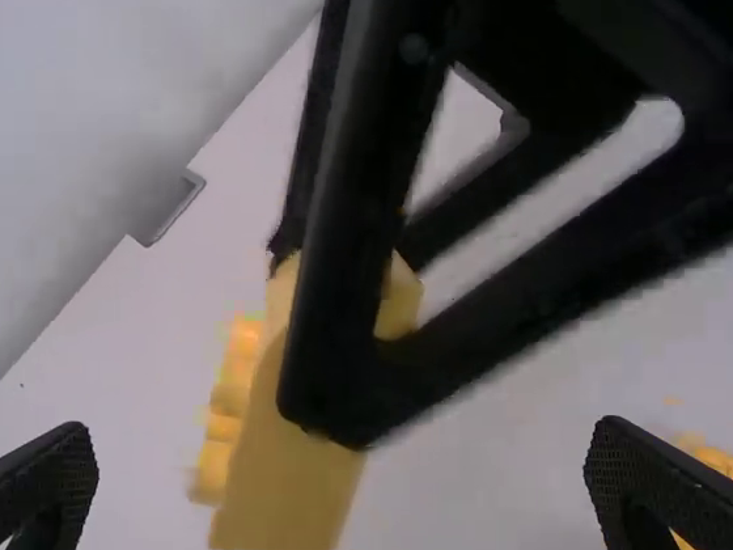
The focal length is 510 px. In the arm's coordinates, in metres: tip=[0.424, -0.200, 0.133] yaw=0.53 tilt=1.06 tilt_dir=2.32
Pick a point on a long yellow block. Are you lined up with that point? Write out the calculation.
Long yellow block: at (291, 481)
Where the gripper would land if lowered straight down: (342, 448)
Gap right in the image: about -0.004 m
Gap up in the image: about -0.007 m
Image right, in the arm's axes = (cos(yaw), sin(yaw)) = (cos(0.53), sin(0.53)) = (0.863, 0.506)
Image up, in the arm's axes = (-sin(yaw), cos(yaw)) = (-0.506, 0.863)
Move = gap right * image right + gap up * image up = -0.004 * (0.863, 0.506) + (-0.007) * (-0.506, 0.863) = (0.000, -0.008) m
Goal = tip + move = (0.424, -0.200) + (0.000, -0.008) = (0.424, -0.208) m
Distance to move = sqrt(0.000^2 + (-0.008)^2) = 0.008 m
Lined up (within 0.02 m)? 0.008 < 0.02, so yes
